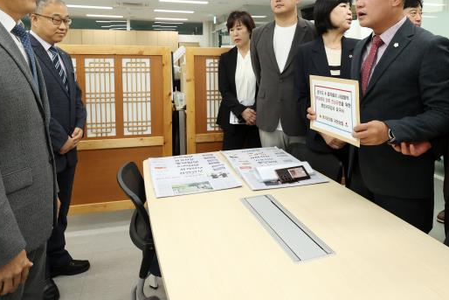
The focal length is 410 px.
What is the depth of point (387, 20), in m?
1.635
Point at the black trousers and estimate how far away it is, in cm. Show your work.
Pixel: (62, 222)
Edges: (51, 276), (68, 164)
Apparent size = sqrt((68 - 51)**2 + (276 - 164)**2) = 113 px
True size ~ 61.4 cm
Depth = focal length * true size / apparent size = 410 * 61.4 / 113 = 222.8 cm
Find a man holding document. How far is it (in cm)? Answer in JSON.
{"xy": [397, 98], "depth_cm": 155.5}
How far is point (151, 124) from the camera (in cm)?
290.2
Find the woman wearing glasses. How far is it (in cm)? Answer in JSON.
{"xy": [325, 63], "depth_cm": 204.7}
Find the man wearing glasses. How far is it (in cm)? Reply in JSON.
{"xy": [59, 126], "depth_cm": 205.4}
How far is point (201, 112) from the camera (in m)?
2.939
